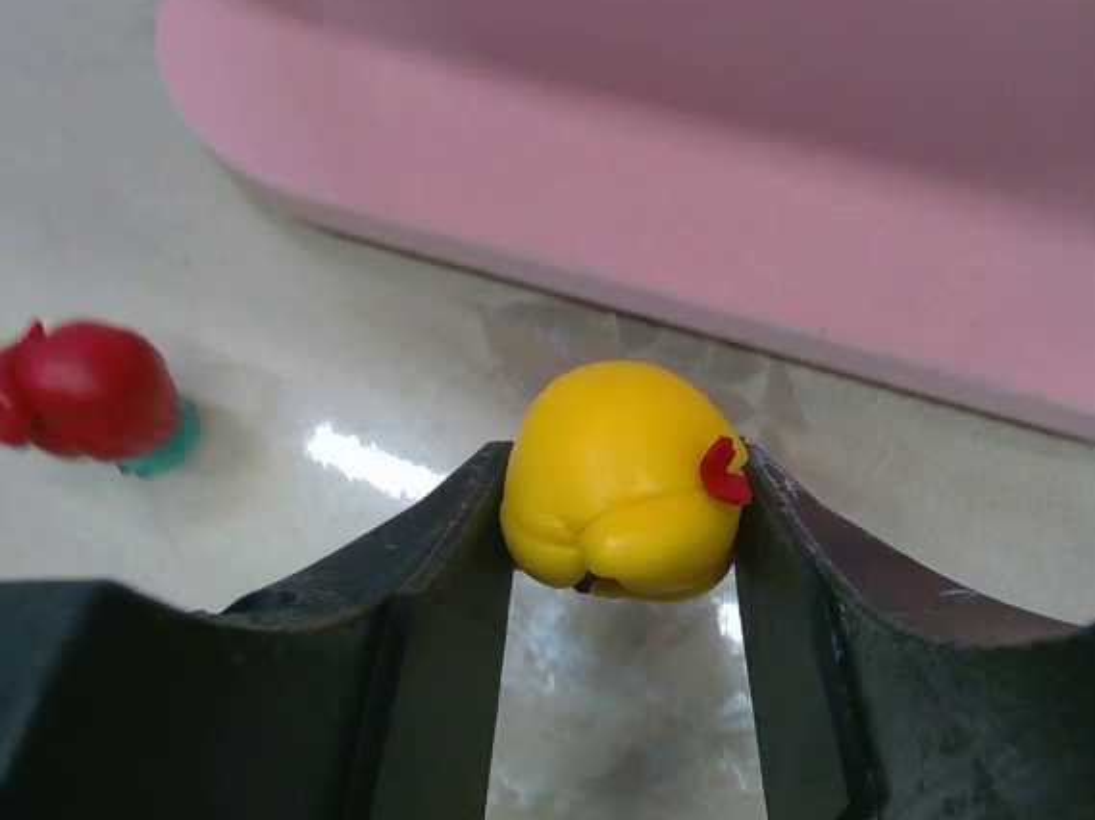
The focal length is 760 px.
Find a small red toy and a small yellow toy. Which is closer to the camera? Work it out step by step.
Small red toy: at (87, 387), depth ≈ 17.0 cm
Small yellow toy: at (626, 487), depth ≈ 9.9 cm
Comparison: 9.9 < 17.0
Answer: small yellow toy
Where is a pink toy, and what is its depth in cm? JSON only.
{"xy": [891, 141], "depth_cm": 21.6}
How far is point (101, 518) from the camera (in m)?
0.20
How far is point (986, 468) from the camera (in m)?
0.21
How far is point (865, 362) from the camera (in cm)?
19.7
